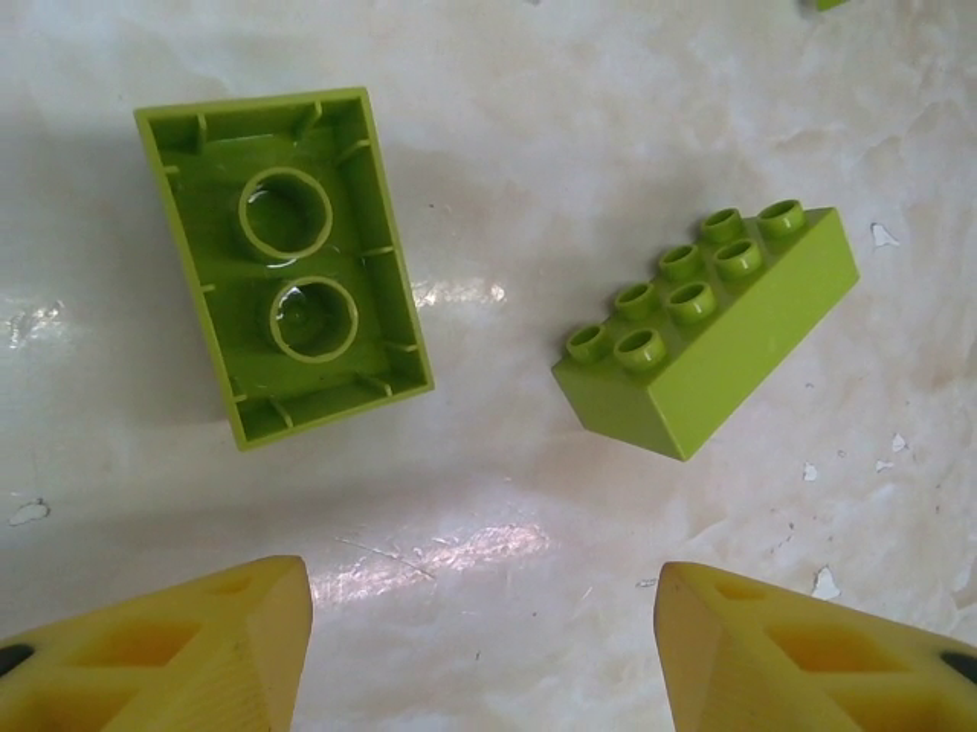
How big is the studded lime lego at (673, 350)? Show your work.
Actual span ≈ 6.6 cm
Endpoints: (596, 432), (806, 210)
Span in pixels = √((806 − 596)² + (432 − 210)²) = 306 px
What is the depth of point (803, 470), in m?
0.184
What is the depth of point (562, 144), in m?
0.132
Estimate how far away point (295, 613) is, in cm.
8.8
